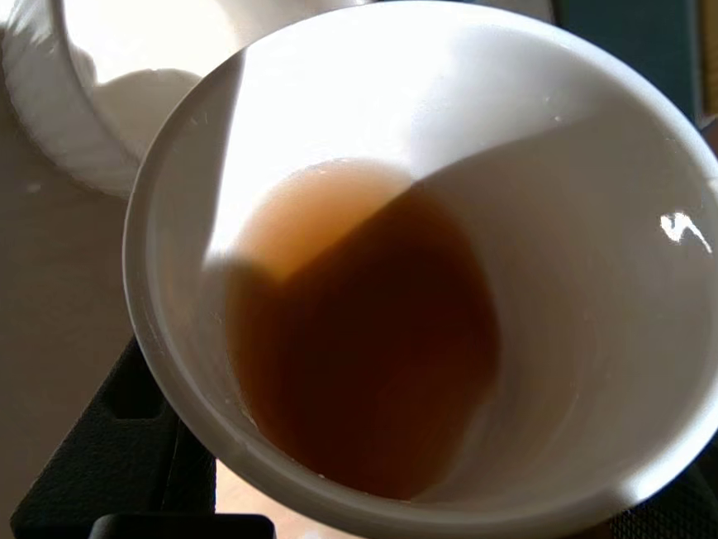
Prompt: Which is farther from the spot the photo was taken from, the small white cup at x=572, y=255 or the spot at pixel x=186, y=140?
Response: Of the small white cup at x=572, y=255 and the spot at pixel x=186, y=140, the more remote from the camera is the small white cup at x=572, y=255.

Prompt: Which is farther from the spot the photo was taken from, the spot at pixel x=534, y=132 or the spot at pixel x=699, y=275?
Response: Of the spot at pixel x=534, y=132 and the spot at pixel x=699, y=275, the more remote from the camera is the spot at pixel x=534, y=132.

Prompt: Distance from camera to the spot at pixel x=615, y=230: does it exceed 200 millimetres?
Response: Nope.

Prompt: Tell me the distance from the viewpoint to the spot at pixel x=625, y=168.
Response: In camera coordinates, the spot at pixel x=625, y=168 has a depth of 84 millimetres.

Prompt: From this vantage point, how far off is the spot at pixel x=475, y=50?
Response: The camera sees the spot at pixel x=475, y=50 at a depth of 88 millimetres.

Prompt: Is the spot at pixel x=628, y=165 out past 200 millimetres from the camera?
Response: Nope.

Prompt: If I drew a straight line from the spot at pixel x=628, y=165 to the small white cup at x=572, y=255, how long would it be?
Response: A string stretched from the spot at pixel x=628, y=165 to the small white cup at x=572, y=255 would measure 22 millimetres.

